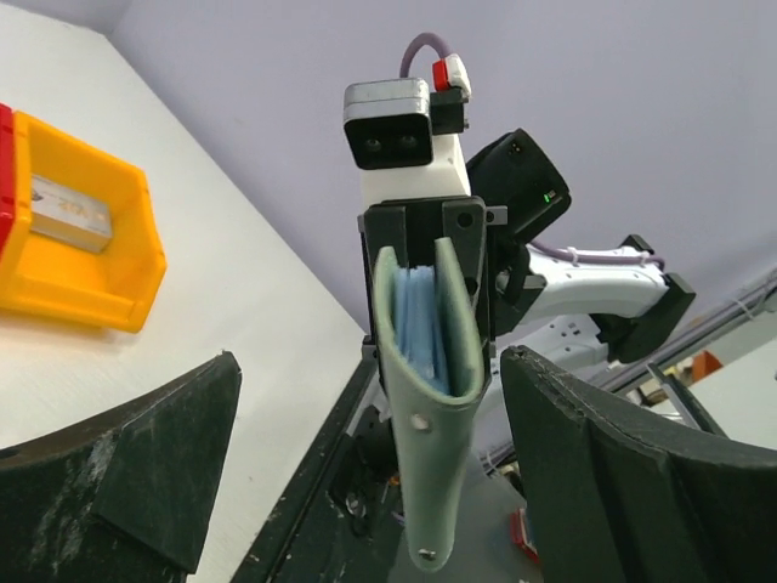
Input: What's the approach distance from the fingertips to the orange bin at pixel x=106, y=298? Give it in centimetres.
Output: About 17.9 centimetres.
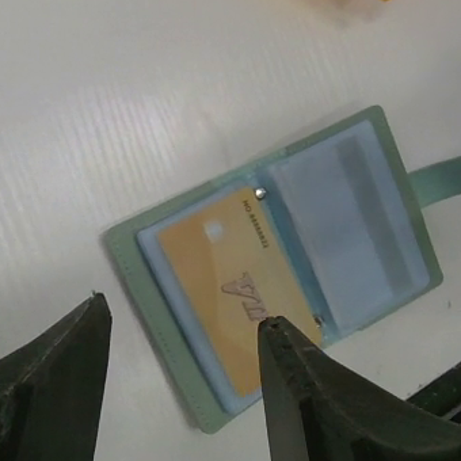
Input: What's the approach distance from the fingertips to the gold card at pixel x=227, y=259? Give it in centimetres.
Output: About 7.7 centimetres.
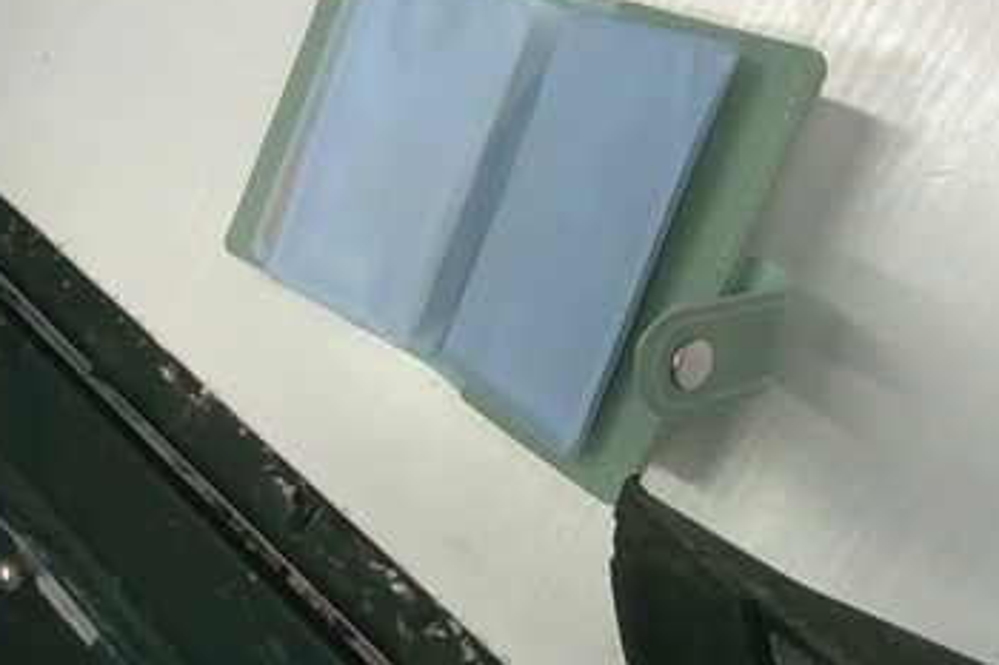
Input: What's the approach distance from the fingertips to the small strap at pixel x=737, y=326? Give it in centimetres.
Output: About 6.5 centimetres.
